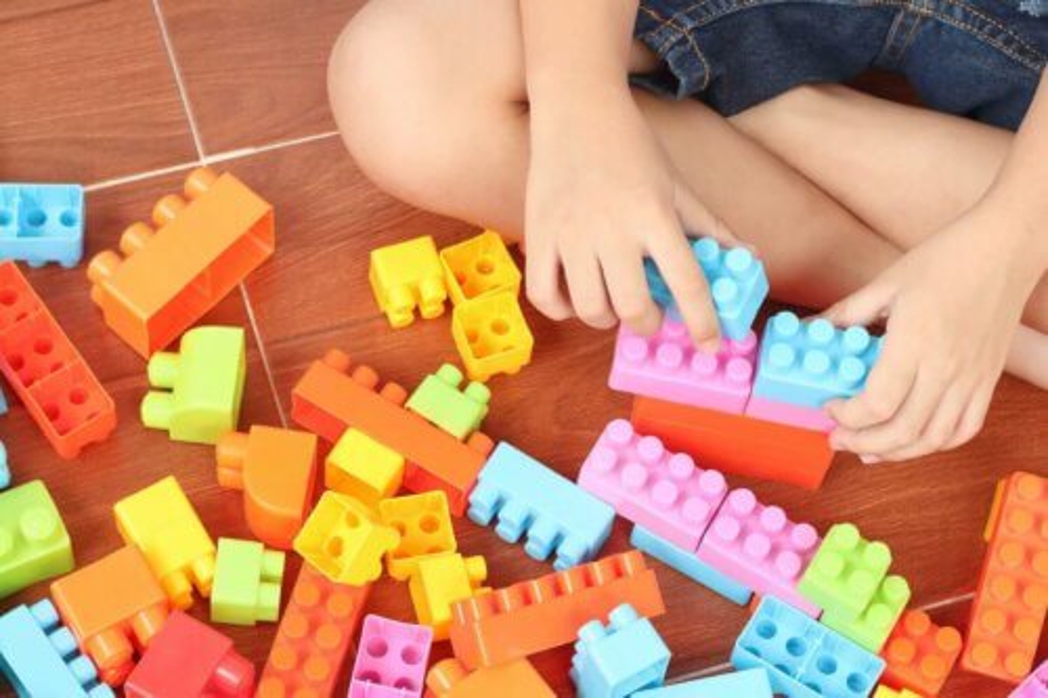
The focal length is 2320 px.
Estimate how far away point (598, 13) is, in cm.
98.1
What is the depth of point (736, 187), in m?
1.056
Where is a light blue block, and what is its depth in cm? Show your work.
Pixel: (717, 686)
Endpoints: (631, 696), (770, 684)
Apparent size = sqrt((770 - 631)^2 + (696 - 684)^2) = 140 px
True size: about 5.8 cm
Depth = focal length * true size / apparent size = 2320 * 5.8 / 140 = 96.1 cm
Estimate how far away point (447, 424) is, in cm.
104.7
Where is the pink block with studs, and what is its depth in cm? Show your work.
Pixel: (652, 485)
Endpoints: (594, 449), (711, 520)
Apparent size = sqrt((711 - 594)^2 + (520 - 449)^2) = 137 px
True size: about 6.1 cm
Depth = focal length * true size / apparent size = 2320 * 6.1 / 137 = 103.3 cm
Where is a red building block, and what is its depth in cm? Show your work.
Pixel: (388, 426)
Endpoints: (304, 376), (474, 478)
Apparent size = sqrt((474 - 304)^2 + (478 - 376)^2) = 198 px
True size: about 8.9 cm
Depth = focal length * true size / apparent size = 2320 * 8.9 / 198 = 104.3 cm
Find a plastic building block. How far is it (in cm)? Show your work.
Pixel: (550, 608)
Endpoints: (451, 642), (655, 575)
Apparent size = sqrt((655 - 451)^2 + (642 - 575)^2) = 215 px
True size: about 9.1 cm
Depth = focal length * true size / apparent size = 2320 * 9.1 / 215 = 98.2 cm
